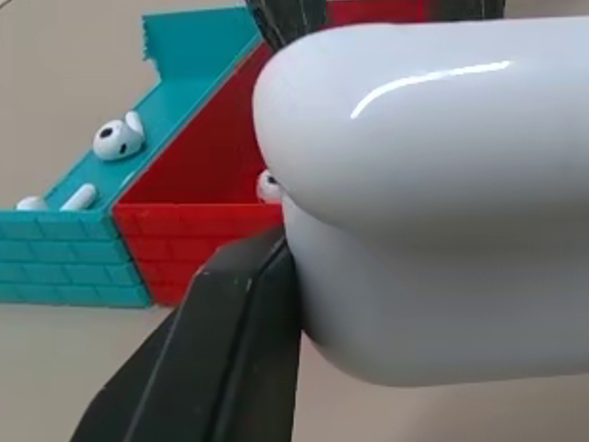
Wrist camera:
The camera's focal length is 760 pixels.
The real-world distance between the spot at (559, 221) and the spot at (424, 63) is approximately 2.1 cm.
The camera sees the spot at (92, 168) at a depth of 29.4 cm.
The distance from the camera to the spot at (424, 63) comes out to 6.7 cm.
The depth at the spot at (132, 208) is 20.0 cm.
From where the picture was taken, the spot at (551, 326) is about 8.7 cm away.
